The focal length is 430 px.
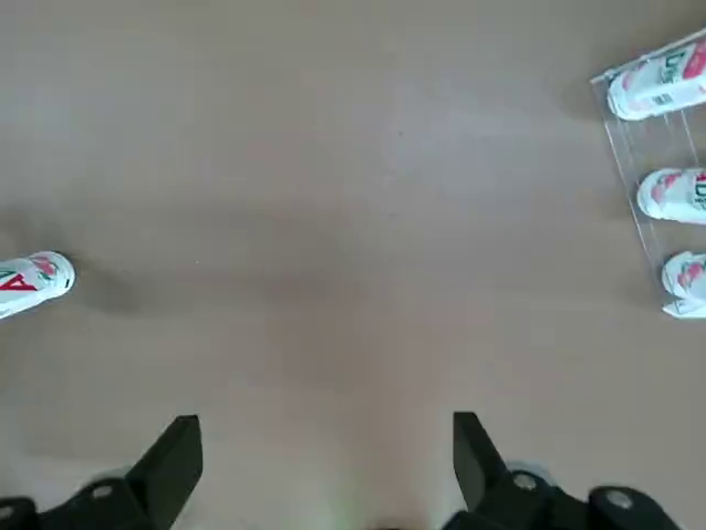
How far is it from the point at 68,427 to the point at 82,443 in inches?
1.32

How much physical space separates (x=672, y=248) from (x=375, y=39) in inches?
19.50

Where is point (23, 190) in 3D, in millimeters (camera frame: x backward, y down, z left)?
(-590, -103, 455)

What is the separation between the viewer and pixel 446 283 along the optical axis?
61.1 cm

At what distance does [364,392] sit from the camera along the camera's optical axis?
0.651 m

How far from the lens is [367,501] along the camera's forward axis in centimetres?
69.4

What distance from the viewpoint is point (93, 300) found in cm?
62.4

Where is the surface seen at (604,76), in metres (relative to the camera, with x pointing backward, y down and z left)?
(-0.537, -0.238, -0.319)

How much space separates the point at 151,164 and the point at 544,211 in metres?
0.542

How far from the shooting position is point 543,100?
0.553 meters

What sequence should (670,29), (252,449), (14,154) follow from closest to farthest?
(670,29), (14,154), (252,449)

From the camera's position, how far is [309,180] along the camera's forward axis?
58.2 cm

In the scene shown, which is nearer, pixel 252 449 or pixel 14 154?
pixel 14 154

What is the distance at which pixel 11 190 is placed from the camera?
1.935 ft

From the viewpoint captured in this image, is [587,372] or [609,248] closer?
[609,248]

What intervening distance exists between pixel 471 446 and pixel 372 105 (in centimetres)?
51.3

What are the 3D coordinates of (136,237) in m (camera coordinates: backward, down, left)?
(-0.603, -0.039, 0.305)

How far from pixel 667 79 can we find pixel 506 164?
0.616ft

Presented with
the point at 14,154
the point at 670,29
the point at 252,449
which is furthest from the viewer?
the point at 252,449

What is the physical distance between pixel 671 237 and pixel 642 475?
0.383 m

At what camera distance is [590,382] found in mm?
641

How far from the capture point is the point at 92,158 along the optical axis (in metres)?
0.579

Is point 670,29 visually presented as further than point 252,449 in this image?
No
